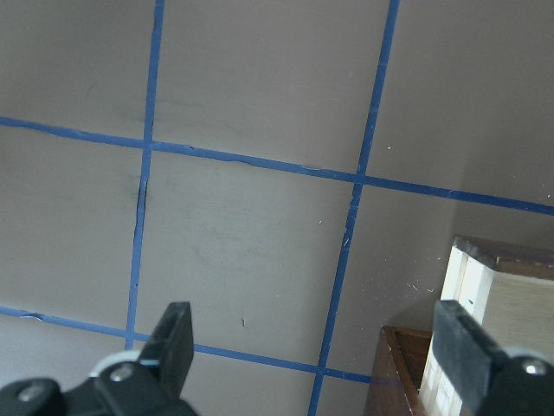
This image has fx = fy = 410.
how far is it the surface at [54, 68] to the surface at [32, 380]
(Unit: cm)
43.6 cm
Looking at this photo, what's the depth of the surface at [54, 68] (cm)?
43.7 cm
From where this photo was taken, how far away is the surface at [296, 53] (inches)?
16.4 in
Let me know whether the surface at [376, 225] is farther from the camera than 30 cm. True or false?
True
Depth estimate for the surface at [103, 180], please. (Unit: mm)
458 mm
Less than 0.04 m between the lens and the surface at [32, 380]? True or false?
False
